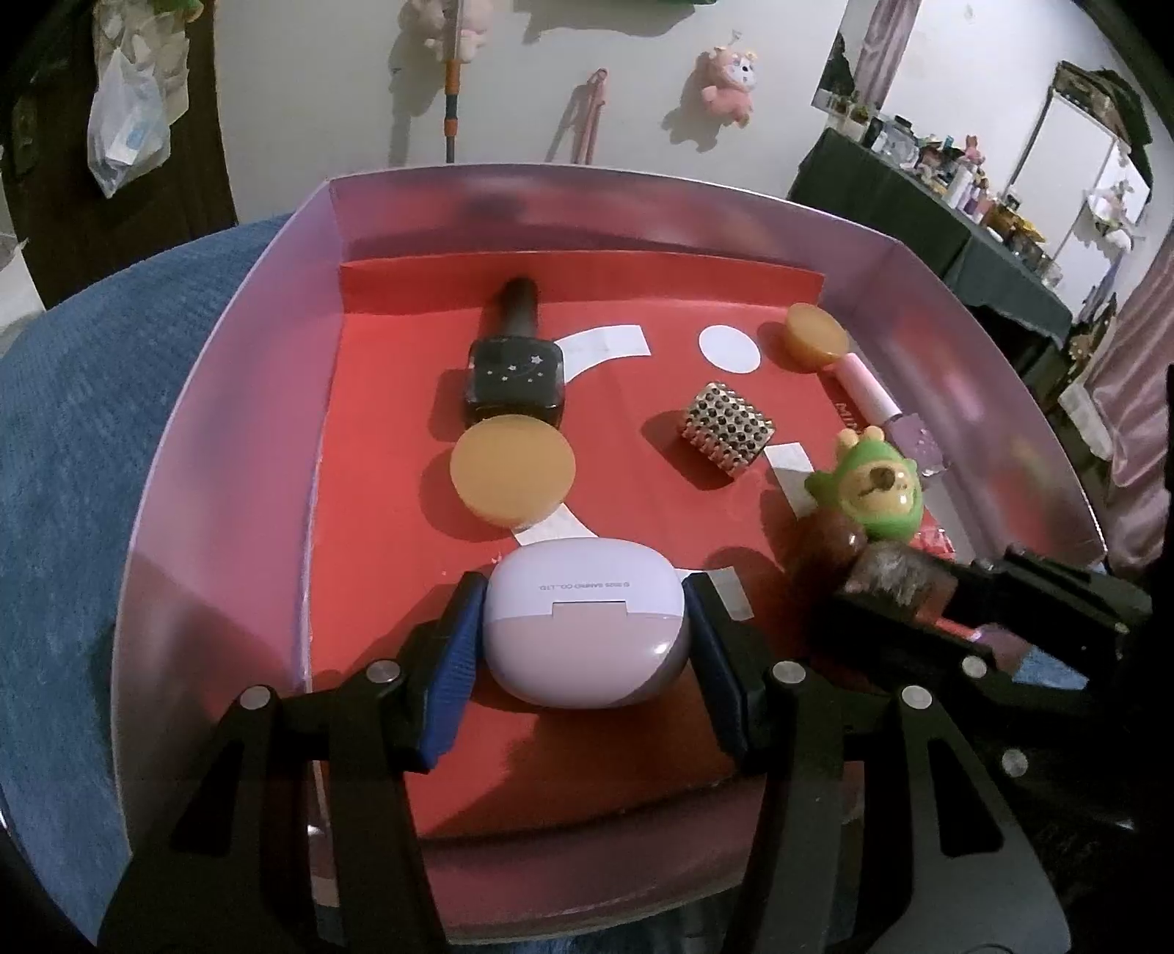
<question>What's the minimum gripper opening that fits around the lilac earbud case seen at (585, 622)?</question>
<answer>1.9 inches or so.</answer>
<question>I'm trying to figure out if the red tray seen at (382, 441) or the lilac earbud case seen at (585, 622) is closer to the camera. Which?</question>
<answer>It's the lilac earbud case.</answer>
